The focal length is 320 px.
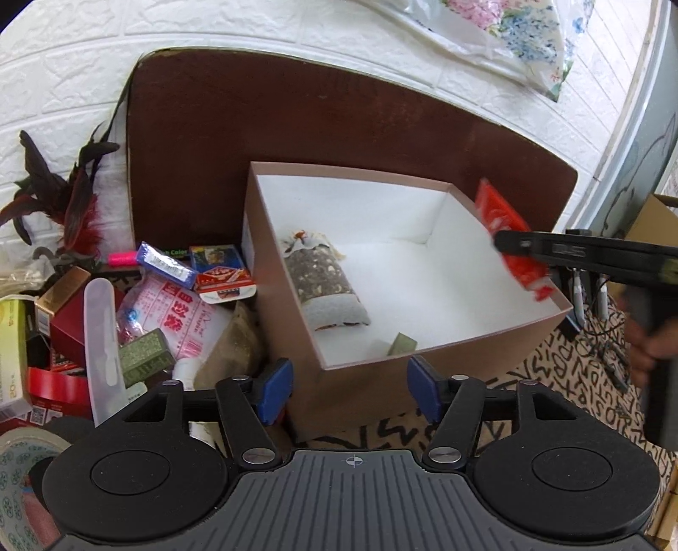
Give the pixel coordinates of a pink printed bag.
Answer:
[178, 314]

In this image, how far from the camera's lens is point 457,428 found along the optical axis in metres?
0.068

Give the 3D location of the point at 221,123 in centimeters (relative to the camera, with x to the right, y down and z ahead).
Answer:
(-13.7, -17.3, 28.2)

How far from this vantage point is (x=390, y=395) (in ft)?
0.725

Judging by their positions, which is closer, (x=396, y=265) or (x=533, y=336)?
(x=533, y=336)

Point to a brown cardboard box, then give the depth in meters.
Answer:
[487, 339], 0.214 meters

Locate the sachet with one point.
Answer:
(504,224)

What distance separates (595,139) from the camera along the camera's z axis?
591 millimetres

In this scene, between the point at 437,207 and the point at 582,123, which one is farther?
the point at 582,123

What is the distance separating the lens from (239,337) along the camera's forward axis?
0.772 feet

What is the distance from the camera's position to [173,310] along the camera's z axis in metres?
0.235

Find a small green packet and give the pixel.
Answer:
(400,343)

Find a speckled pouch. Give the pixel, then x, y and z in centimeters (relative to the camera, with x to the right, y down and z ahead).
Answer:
(322, 280), at (-3.0, -0.8, 33.0)

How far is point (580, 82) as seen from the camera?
438 millimetres

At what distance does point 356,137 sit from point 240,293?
229 millimetres

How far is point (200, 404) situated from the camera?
3.29 inches

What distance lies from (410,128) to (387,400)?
1.089 ft

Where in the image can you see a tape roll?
(21,479)

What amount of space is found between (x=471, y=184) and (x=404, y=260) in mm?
177

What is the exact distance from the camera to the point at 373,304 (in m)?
0.384

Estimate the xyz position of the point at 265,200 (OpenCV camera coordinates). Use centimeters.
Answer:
(-10.1, -10.3, 35.4)

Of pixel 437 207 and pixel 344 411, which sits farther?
pixel 437 207

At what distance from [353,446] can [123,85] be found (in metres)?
0.417
